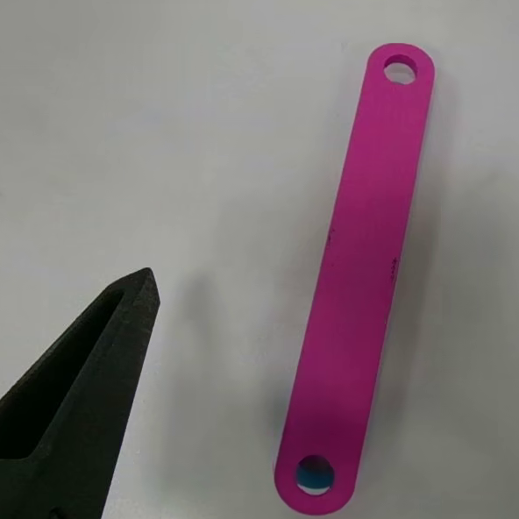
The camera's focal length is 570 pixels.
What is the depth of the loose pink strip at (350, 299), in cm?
15.6
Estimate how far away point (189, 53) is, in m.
0.175
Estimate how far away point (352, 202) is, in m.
0.154
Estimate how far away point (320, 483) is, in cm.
14.0
